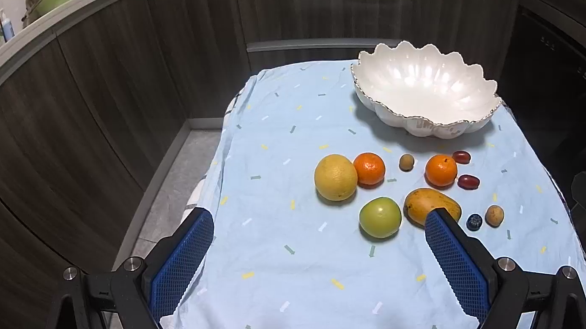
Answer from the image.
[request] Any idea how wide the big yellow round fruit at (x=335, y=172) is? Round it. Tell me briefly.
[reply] Around 5 cm across.
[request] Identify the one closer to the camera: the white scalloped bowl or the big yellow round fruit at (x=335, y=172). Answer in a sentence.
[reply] It's the big yellow round fruit.
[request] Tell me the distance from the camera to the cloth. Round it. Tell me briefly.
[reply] About 23 cm.
